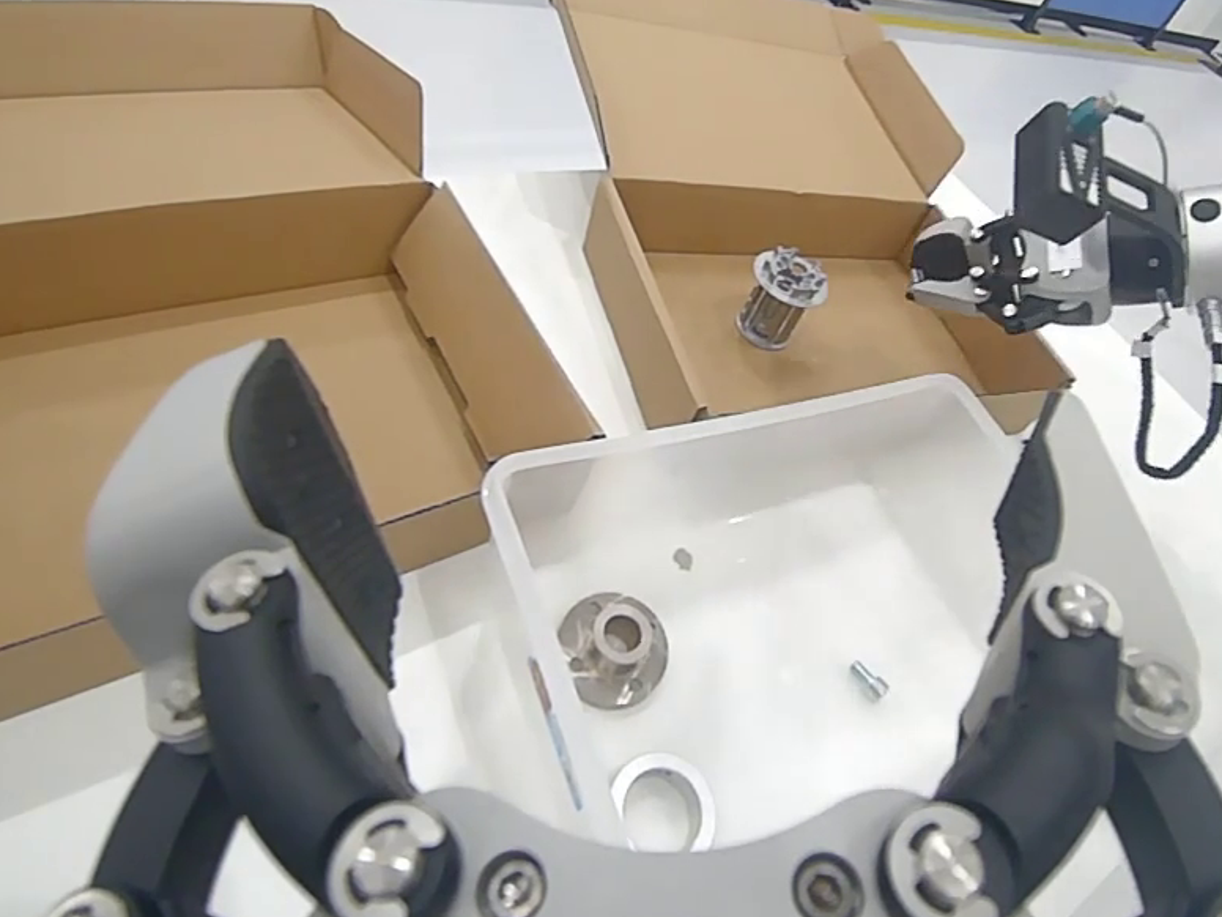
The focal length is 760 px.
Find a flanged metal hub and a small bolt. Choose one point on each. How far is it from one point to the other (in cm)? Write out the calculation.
Flanged metal hub: pixel (616, 648), depth ≈ 38.0 cm
Small bolt: pixel (865, 678), depth ≈ 41.4 cm
Gap in the image plane ≈ 13.9 cm
Depth gap = 41.4 − 38.0 = 3.4 cm
Straight-line distance = √(gap in the image plane² + depth gap²) = √(13.9² + 3.4²) = 14.3 cm
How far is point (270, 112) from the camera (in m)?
0.541
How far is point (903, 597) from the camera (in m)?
0.460
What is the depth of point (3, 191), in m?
0.422
